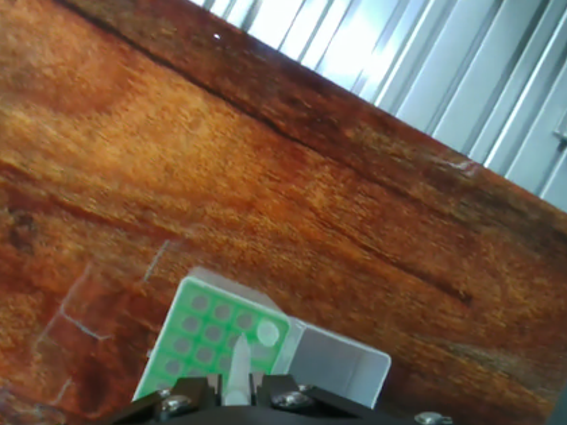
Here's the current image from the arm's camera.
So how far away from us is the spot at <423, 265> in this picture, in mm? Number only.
595

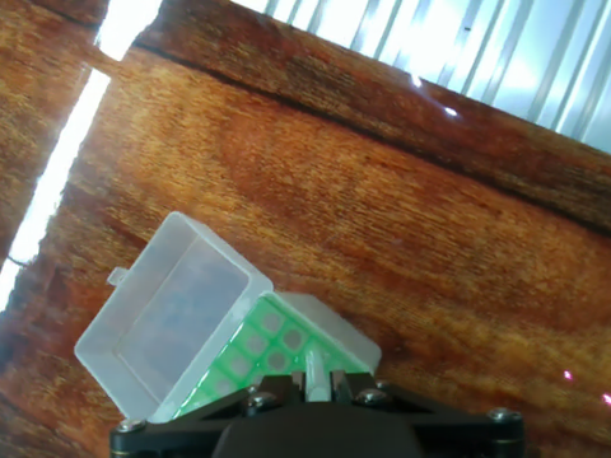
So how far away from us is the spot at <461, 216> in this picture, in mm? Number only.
479

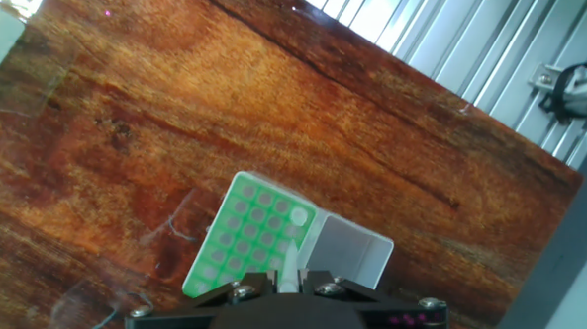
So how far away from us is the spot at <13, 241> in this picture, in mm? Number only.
550

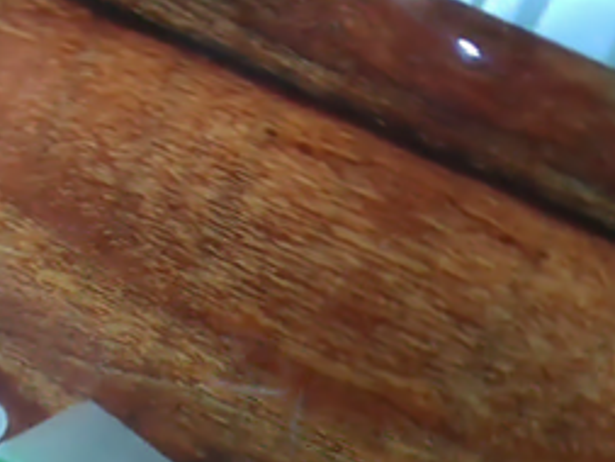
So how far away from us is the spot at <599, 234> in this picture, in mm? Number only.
445

